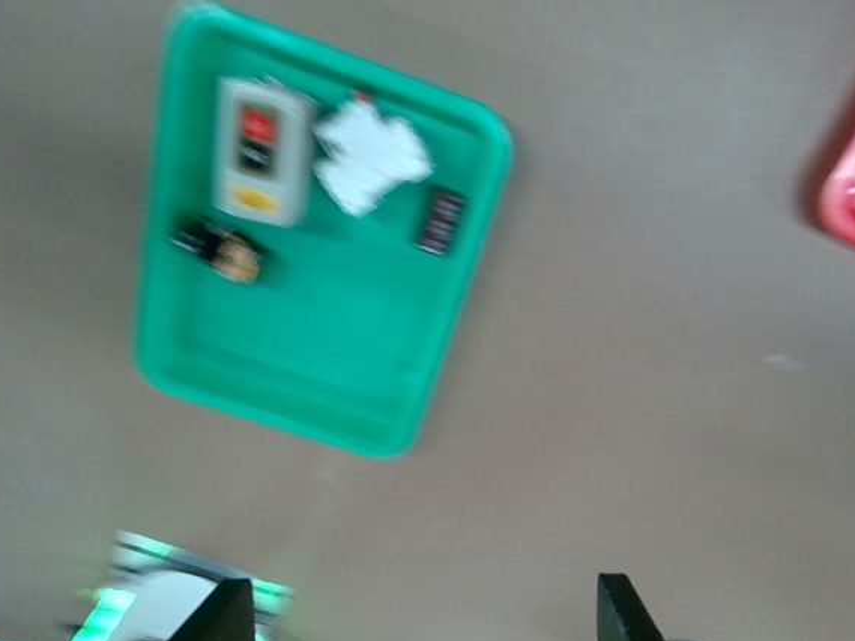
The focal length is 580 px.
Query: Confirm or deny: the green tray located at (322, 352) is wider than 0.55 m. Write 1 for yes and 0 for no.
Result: 0
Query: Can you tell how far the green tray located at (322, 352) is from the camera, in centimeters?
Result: ~55.0 cm
